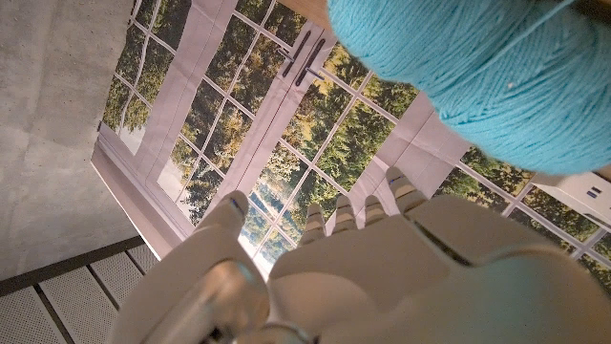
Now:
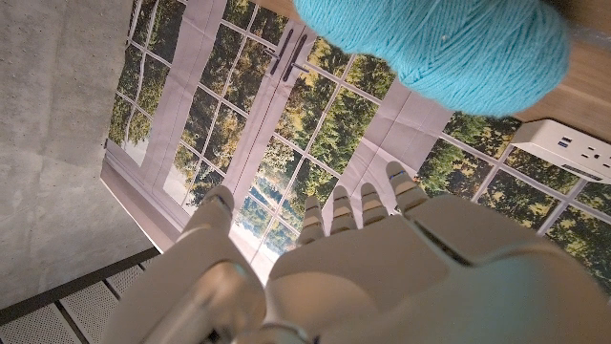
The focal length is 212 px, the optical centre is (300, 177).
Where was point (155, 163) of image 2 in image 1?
[150, 154]
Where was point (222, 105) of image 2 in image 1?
[228, 103]
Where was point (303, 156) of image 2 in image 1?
[309, 167]
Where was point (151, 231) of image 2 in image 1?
[141, 223]
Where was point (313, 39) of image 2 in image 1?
[331, 45]
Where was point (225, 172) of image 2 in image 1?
[225, 173]
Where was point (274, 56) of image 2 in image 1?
[288, 58]
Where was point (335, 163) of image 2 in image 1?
[343, 179]
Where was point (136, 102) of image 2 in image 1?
[135, 87]
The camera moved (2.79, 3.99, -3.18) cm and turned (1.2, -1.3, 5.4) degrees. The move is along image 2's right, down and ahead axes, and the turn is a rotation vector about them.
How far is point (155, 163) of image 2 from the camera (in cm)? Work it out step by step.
In image 1: (150, 154)
Lens distortion: small
Corrected for the turn = (150, 154) rotated by (-1.2, 1.3, -5.4) degrees = (156, 173)
Disparity in y = 173 - 163 = 10 px
Pixels from centre = 173 - 177 = -4 px
Depth = (focal length * move down - pixels from centre * move ahead) / disparity = (212 * 3.99 - (-4) * (-3.18)) / 10 = (845.88 - 12.72) / 10 = 833.16 / 10 = 83.3 cm
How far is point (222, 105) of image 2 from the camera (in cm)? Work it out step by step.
In image 1: (228, 103)
Lens distortion: small, but non-square pixels can throw off triangulation
Depth ≈ 69.6 cm
